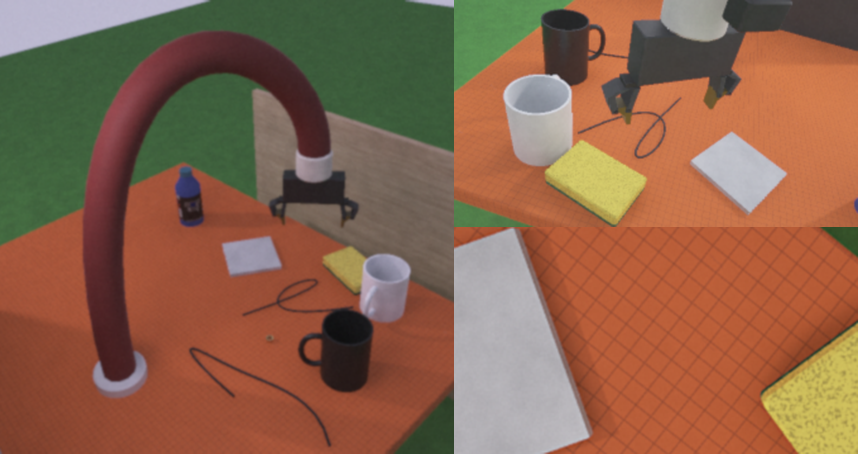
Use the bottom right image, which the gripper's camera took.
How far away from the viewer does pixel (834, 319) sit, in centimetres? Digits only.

25.6

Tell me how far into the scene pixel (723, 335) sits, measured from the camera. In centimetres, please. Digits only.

26.4

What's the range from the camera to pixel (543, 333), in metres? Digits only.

0.266

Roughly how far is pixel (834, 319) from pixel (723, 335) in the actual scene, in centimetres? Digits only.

5.7

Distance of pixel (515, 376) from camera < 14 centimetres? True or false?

false

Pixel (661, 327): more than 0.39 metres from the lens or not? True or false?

false

